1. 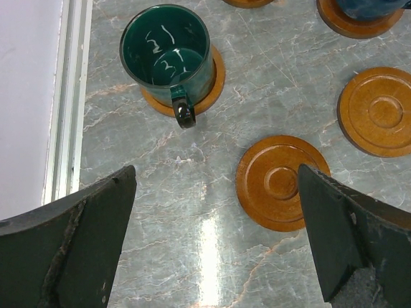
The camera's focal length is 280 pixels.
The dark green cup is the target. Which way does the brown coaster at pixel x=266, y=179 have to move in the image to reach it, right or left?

left

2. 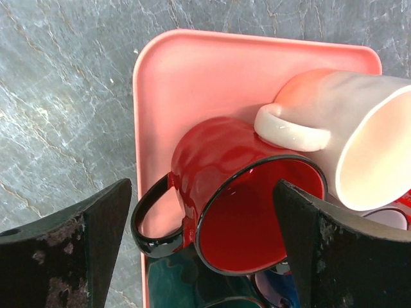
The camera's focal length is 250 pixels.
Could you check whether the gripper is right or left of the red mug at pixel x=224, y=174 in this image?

left

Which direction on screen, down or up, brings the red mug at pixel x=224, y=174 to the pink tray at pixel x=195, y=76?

up

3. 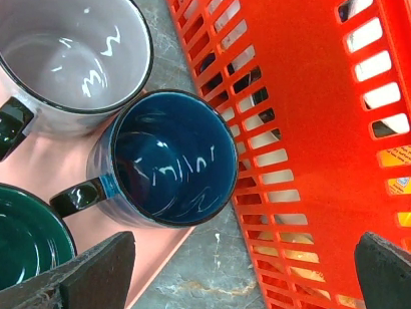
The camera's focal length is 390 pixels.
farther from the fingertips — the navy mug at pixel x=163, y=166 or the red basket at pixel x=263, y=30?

navy mug

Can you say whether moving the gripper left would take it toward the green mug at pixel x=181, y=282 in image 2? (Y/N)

Y.

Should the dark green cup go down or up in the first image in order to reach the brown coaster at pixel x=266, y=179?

down

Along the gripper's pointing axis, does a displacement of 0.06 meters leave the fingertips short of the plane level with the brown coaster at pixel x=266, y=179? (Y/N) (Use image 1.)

Y.

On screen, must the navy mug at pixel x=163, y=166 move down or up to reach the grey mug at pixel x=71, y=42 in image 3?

up

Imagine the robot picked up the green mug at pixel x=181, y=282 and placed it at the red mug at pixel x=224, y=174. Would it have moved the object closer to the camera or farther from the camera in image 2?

closer

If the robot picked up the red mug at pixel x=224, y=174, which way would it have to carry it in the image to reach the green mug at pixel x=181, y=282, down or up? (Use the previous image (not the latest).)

down

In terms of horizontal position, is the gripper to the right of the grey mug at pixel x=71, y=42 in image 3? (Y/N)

Y.

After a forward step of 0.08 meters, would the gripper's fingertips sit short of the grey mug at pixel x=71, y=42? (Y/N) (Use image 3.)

Y.

